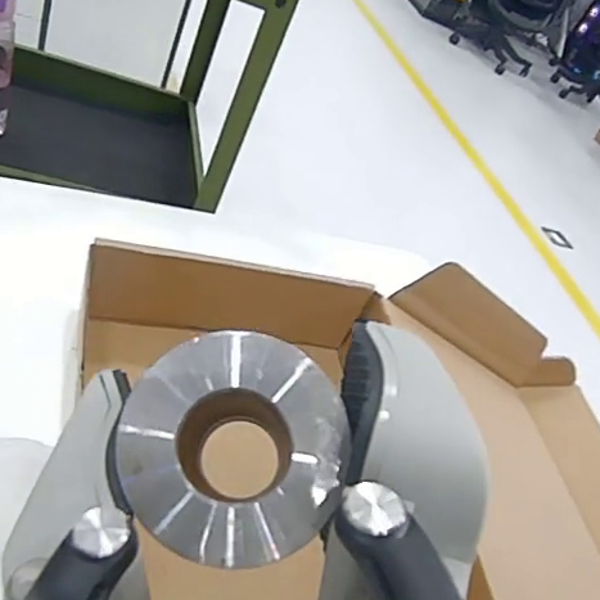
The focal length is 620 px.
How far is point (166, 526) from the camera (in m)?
0.105
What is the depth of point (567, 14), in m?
4.181
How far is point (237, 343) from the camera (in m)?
0.116
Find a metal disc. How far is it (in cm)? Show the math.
Location: (152, 468)
Opposite edges: (206, 562), (253, 333)
Apparent size = √((253 - 206)² + (562 - 333)²) = 234 px
True size ≈ 4.2 cm
Distance = focal length · true size / apparent size = 620 · 4.2 / 234 = 11.1 cm
